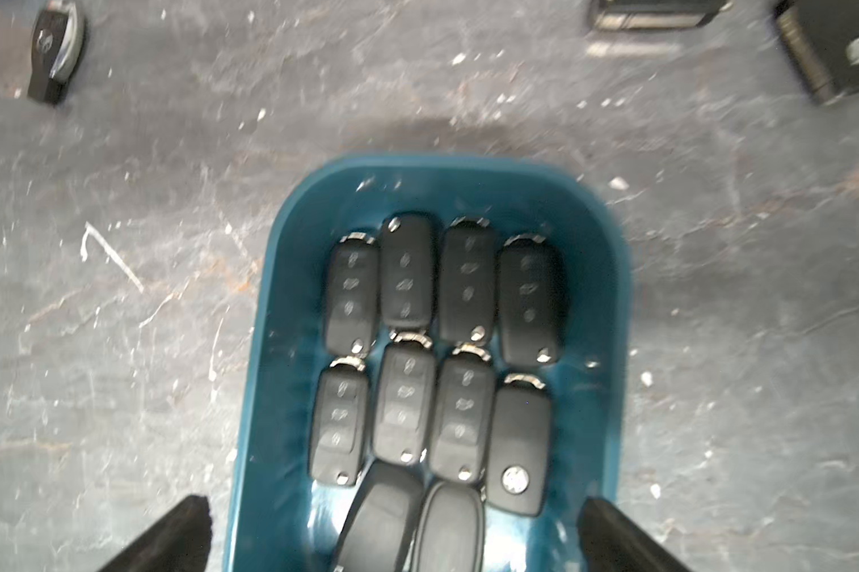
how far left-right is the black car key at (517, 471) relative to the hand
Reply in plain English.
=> The arm's lateral step to align the jaws with the black car key at (517, 471) is 6.2 cm right.
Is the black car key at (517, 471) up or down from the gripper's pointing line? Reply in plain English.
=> For pointing at the black car key at (517, 471), the required vertical shift in the tool frame is down.
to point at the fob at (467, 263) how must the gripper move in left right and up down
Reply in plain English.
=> In the plane perpendicular to the gripper's axis, the tool must move to align with the fob at (467, 263) by 3.7 cm right and 0.7 cm up.
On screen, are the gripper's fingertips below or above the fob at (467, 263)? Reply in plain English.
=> In the frame, the gripper's fingertips are below the fob at (467, 263).
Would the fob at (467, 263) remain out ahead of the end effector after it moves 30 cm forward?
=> no
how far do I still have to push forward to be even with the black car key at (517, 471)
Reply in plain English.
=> The fingertips would draw level with the black car key at (517, 471) after a forward move of 8.2 cm.
